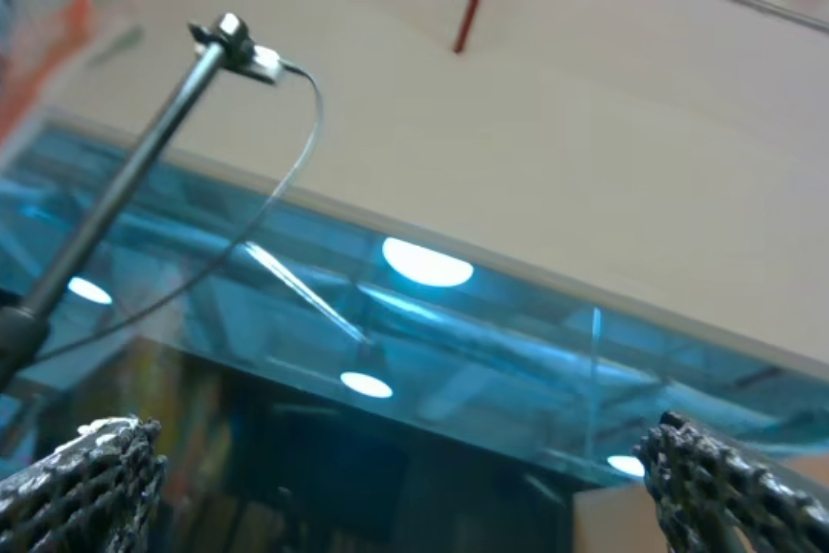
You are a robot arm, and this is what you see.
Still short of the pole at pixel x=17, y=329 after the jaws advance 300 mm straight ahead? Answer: No
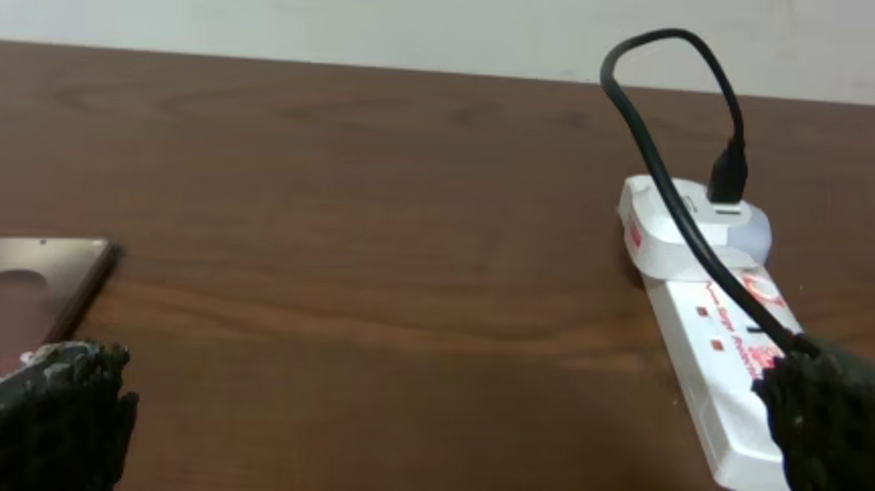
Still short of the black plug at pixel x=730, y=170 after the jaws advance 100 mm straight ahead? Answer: Yes
